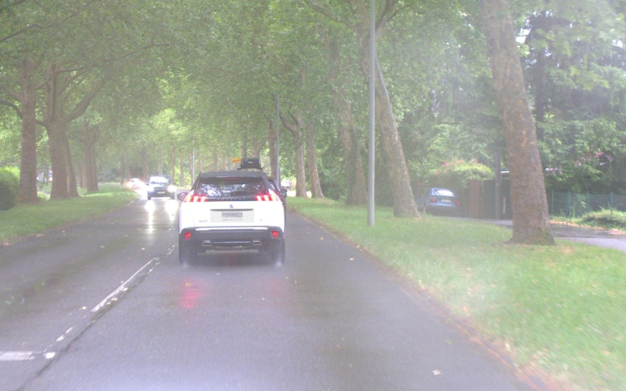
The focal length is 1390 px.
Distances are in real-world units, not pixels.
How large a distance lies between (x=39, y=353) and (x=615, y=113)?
132 ft

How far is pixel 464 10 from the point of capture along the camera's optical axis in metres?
41.8

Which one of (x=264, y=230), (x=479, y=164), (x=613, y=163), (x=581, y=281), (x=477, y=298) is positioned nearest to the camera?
(x=477, y=298)

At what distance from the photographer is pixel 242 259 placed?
870 inches

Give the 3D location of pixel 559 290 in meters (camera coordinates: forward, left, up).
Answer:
(15.43, -2.72, -1.04)

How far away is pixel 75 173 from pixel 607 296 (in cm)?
6504

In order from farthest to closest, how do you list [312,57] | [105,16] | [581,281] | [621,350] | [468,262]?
[312,57] > [105,16] > [468,262] > [581,281] > [621,350]

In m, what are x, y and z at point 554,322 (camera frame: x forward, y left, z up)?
(12.50, -2.17, -1.13)

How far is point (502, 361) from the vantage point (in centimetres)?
1116

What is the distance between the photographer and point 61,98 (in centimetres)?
7777

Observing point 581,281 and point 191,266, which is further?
point 191,266

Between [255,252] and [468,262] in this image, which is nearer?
[468,262]

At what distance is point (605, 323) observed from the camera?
40.2 feet

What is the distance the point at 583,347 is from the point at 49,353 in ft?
14.6

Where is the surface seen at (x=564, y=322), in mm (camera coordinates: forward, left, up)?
(12454, -2250, -1129)

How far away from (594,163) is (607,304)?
118 feet

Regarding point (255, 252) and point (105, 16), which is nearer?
point (255, 252)

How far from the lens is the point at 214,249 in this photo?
22.1m

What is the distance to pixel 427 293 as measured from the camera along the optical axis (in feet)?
56.6

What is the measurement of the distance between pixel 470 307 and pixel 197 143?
8.23 meters

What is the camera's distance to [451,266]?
19233 mm

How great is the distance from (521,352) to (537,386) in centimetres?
139

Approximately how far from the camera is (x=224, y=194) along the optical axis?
22162 millimetres
